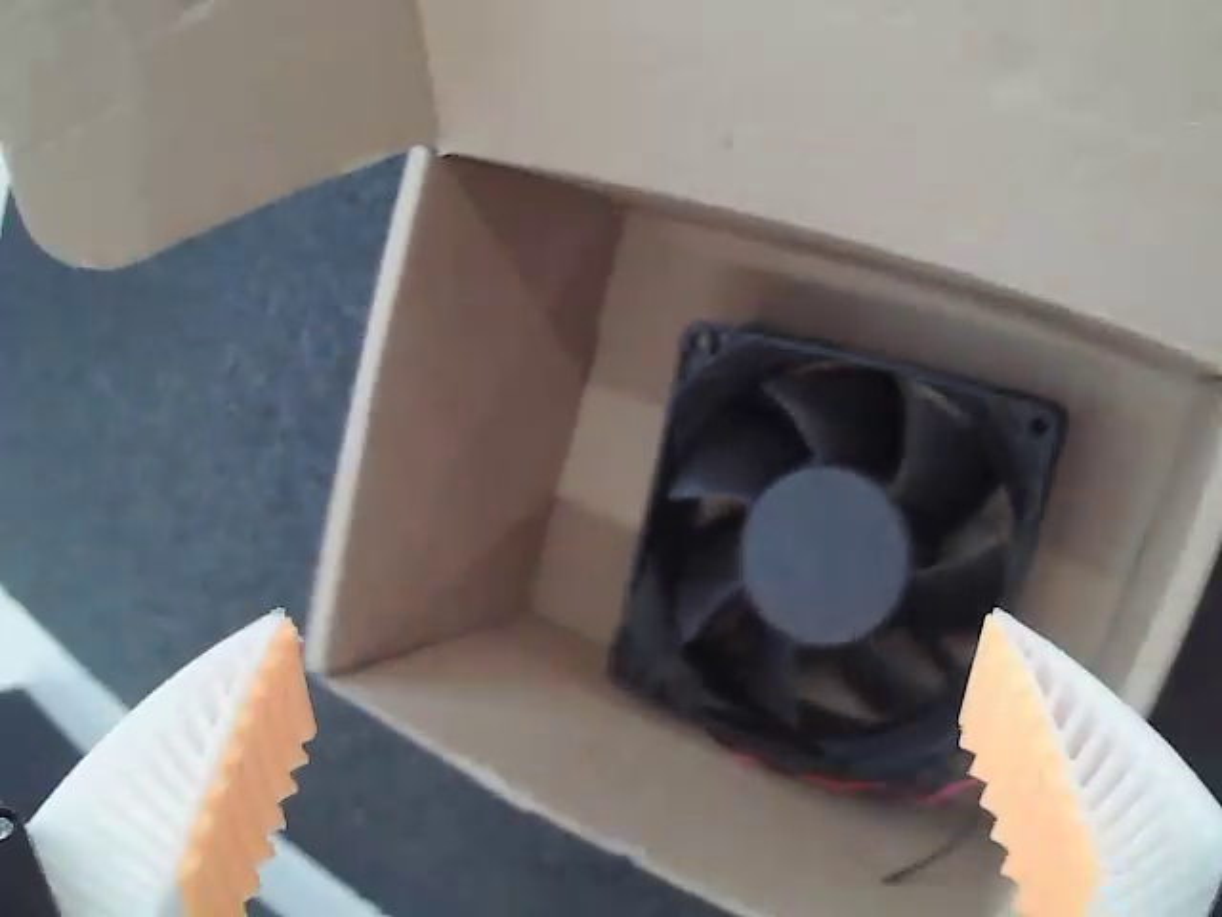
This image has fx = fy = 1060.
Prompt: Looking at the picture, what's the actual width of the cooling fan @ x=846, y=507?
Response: 8.5 centimeters

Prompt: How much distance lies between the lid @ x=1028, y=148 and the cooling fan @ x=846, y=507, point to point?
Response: 10.7 centimeters

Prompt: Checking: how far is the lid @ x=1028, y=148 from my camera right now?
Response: 13.9 centimeters

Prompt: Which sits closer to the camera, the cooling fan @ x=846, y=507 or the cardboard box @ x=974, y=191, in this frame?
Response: The cardboard box

